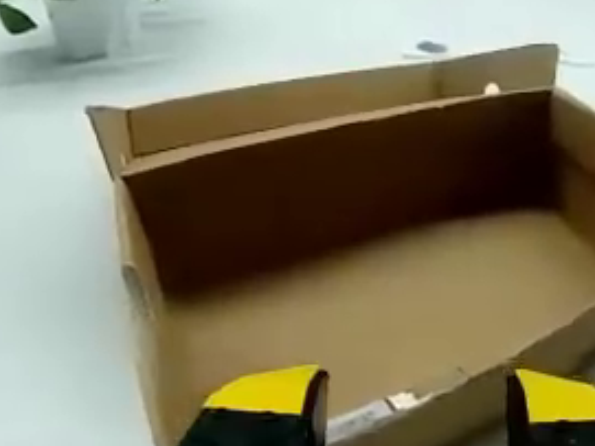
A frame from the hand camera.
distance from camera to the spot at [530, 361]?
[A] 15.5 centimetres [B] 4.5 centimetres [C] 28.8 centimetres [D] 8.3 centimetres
[A]
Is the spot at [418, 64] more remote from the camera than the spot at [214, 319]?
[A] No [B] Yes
[B]
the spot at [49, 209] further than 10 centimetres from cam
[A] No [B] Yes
[B]
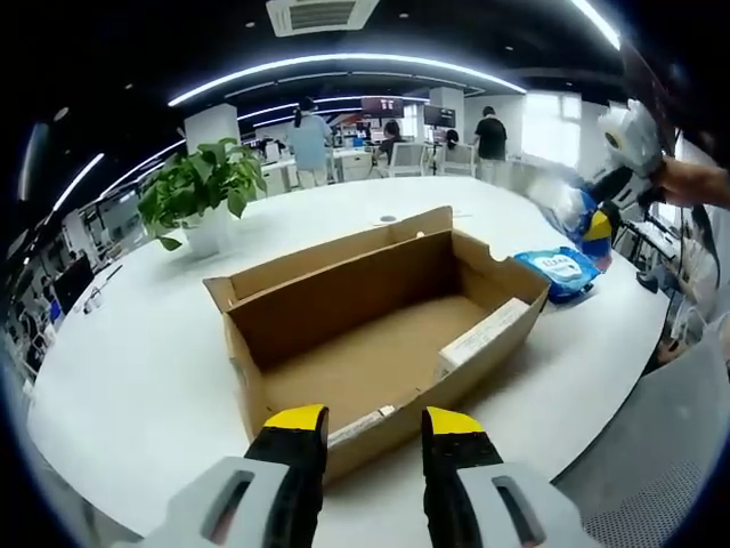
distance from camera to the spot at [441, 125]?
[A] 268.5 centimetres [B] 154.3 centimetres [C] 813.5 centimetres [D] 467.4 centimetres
[A]
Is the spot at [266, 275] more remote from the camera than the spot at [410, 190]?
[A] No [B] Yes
[A]
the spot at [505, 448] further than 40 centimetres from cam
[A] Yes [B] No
[B]
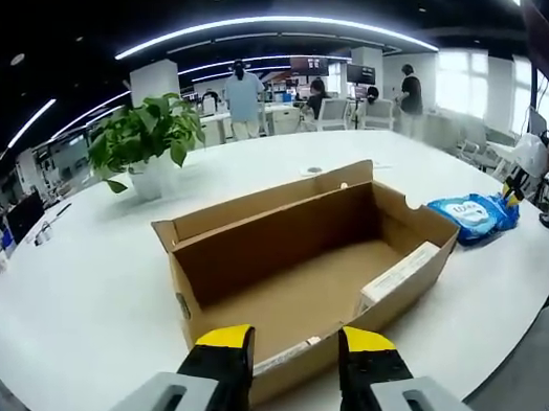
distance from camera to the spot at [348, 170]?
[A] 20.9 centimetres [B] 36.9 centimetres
[B]
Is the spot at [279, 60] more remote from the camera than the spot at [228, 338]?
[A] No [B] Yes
[B]
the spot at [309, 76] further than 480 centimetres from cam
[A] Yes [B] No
[B]
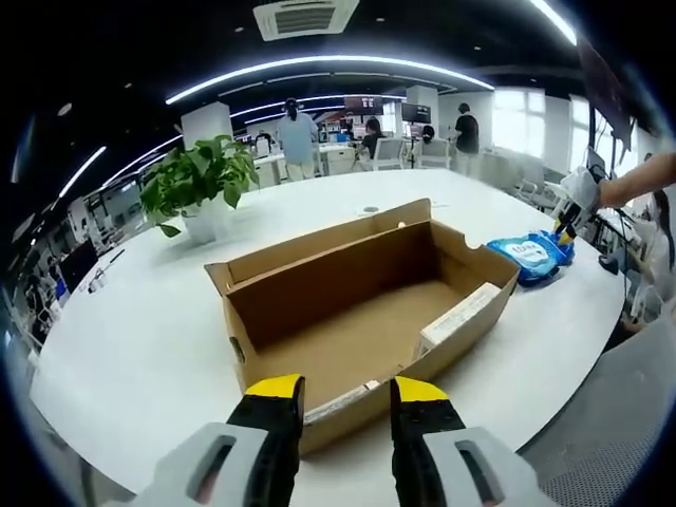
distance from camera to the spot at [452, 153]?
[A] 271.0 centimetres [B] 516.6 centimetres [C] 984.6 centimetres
[A]
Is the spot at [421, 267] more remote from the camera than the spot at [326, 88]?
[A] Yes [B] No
[B]
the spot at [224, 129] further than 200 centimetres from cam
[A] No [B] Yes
[B]
